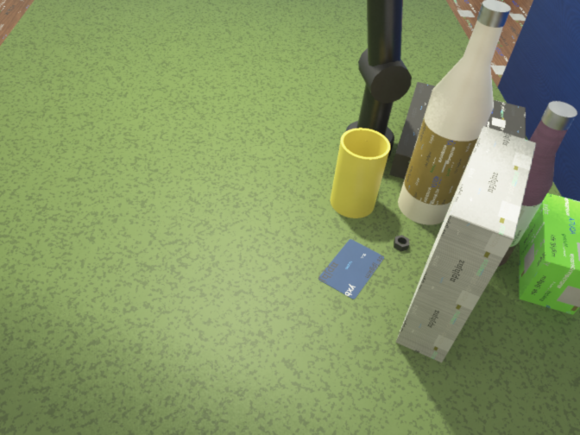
depth to pixel (286, 28) = 44.0 in.
depth to the box at (560, 255) = 23.4 in.
depth to the bottle at (453, 123) = 23.7 in.
depth to the mug at (359, 172) = 26.0 in.
depth to the card at (351, 268) = 25.9 in.
depth to pixel (371, 109) = 29.7 in.
pixel (360, 32) range from camera = 44.6 in.
pixel (81, 405) observed depth = 20.1 in.
